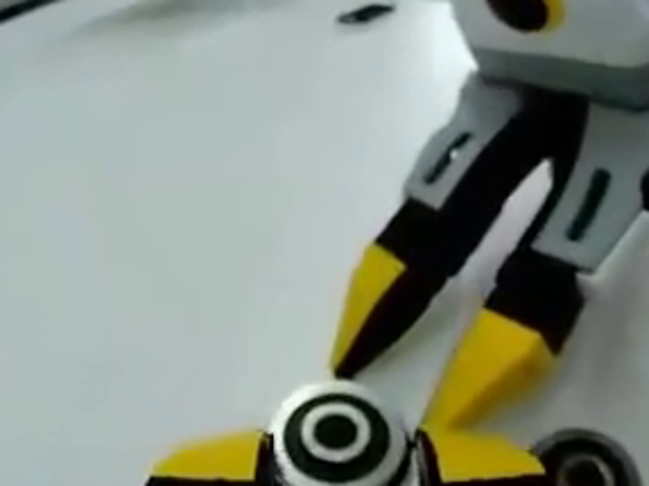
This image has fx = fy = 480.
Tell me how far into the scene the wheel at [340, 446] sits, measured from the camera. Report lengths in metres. 0.131
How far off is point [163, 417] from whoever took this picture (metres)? 0.158
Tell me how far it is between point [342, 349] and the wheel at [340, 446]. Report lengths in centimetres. 4.2
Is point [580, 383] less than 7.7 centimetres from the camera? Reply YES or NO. NO
